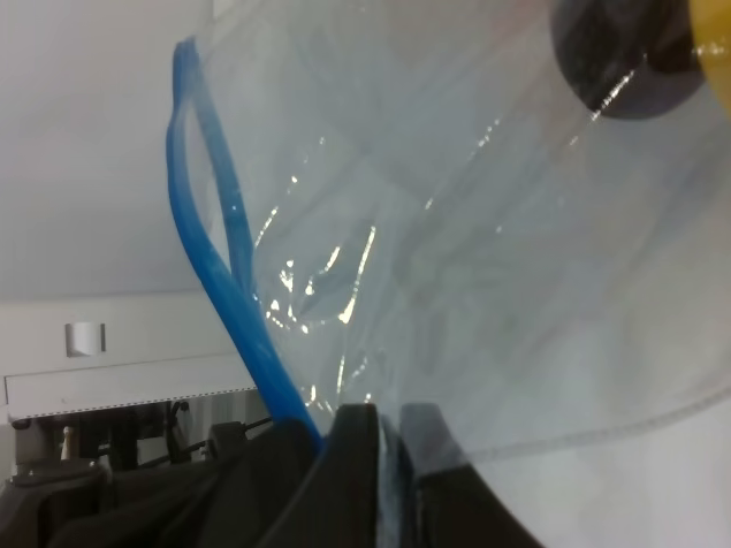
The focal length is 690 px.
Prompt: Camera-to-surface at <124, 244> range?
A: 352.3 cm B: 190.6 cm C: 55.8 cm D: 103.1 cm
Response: D: 103.1 cm

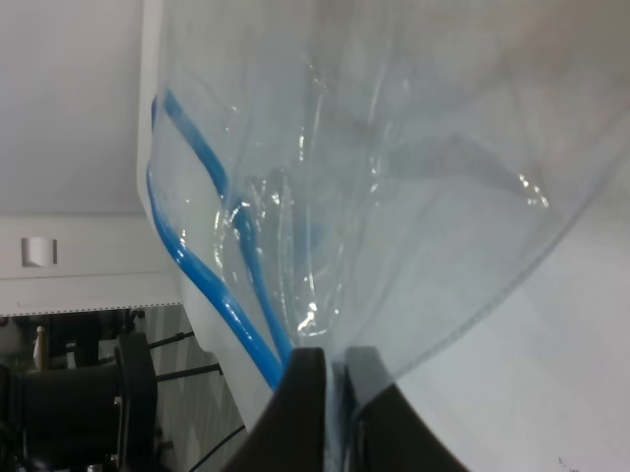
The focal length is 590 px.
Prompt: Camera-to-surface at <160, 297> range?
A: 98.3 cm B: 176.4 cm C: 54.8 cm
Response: B: 176.4 cm

